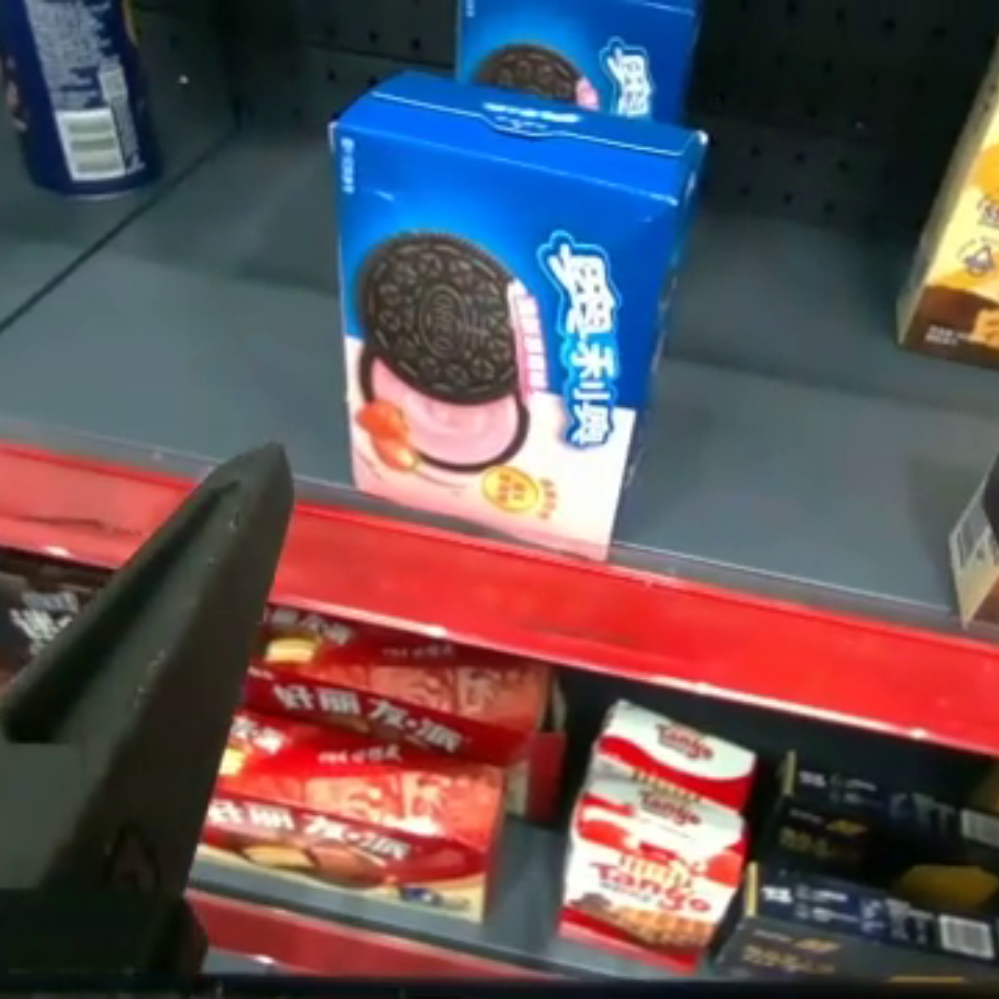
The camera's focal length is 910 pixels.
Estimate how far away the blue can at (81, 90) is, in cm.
43.2
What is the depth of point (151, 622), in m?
0.09
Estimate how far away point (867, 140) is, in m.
0.53
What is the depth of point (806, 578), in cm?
33.2
